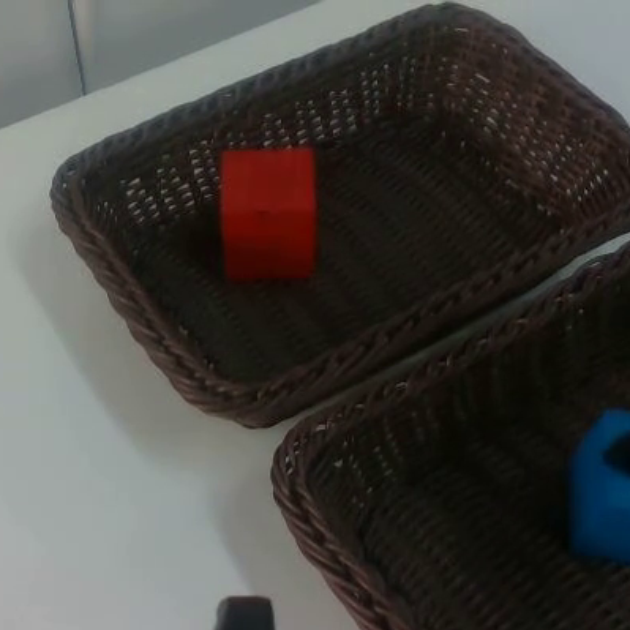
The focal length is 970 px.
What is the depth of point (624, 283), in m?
0.478
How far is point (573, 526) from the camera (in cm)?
44.8
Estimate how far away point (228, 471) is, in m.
0.492
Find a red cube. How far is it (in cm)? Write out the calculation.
Pixel: (266, 185)
Edges: (266, 151), (270, 279)
Span in the image = √((270 − 266)² + (279 − 151)²) = 128 px
Real span ≈ 6.7 cm
Depth = focal length × real span / span in the image = 970 × 6.7 / 128 = 50.8 cm
